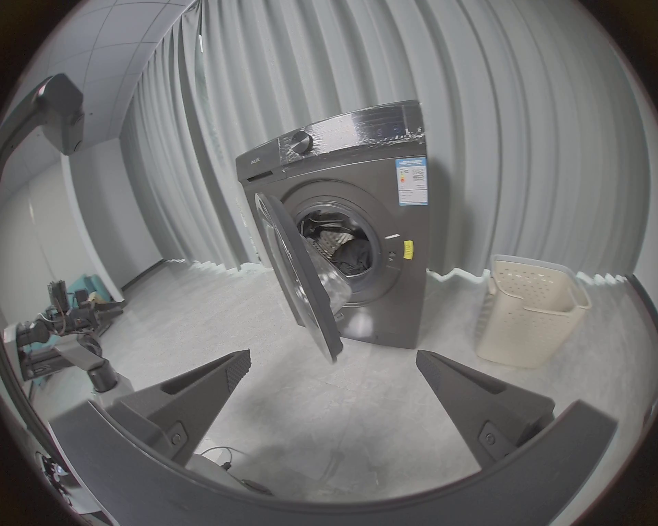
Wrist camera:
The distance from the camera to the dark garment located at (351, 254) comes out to 27.8 in.
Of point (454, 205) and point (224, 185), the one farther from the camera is point (224, 185).
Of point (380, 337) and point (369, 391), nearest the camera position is point (369, 391).
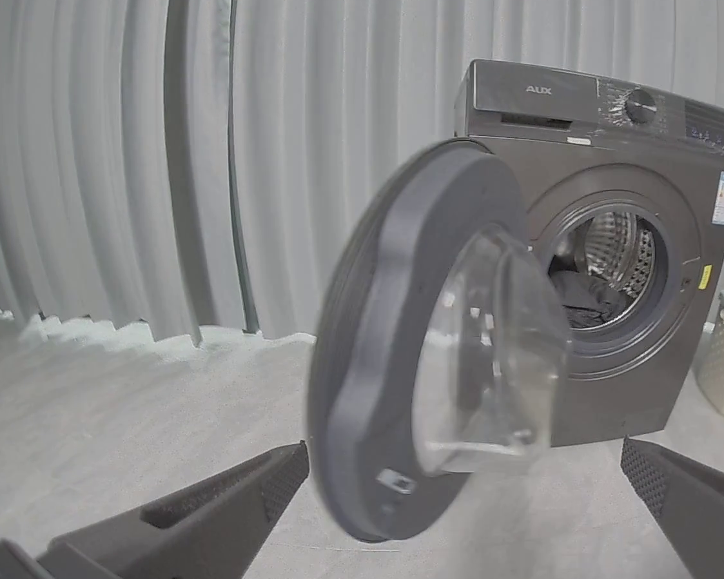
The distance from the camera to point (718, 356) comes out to 24.9 in.
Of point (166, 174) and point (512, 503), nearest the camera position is point (512, 503).
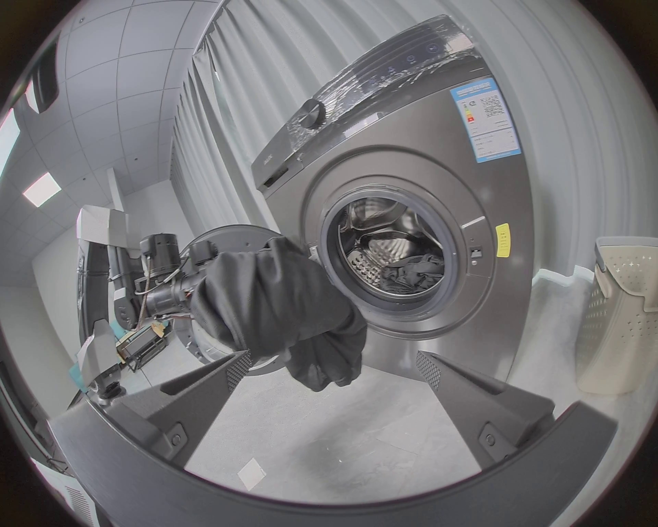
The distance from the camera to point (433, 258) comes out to 16.9 in.
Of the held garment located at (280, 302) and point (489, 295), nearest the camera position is the held garment located at (280, 302).
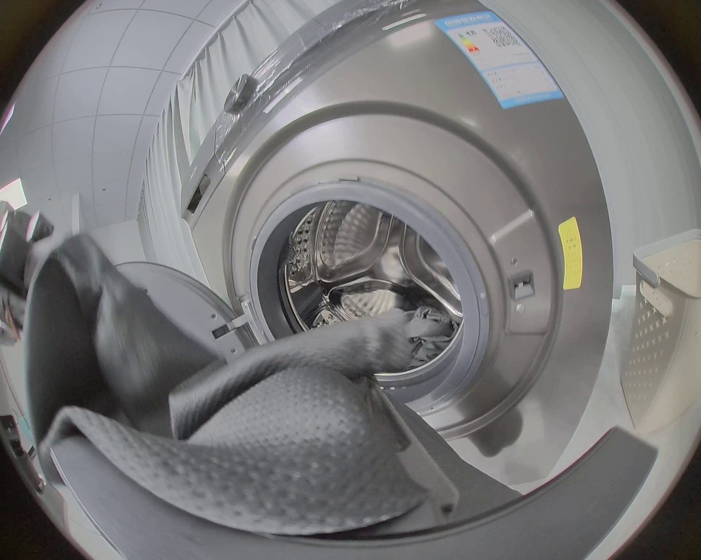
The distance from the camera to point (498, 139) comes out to 3.8 in.
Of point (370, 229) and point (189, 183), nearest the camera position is point (189, 183).
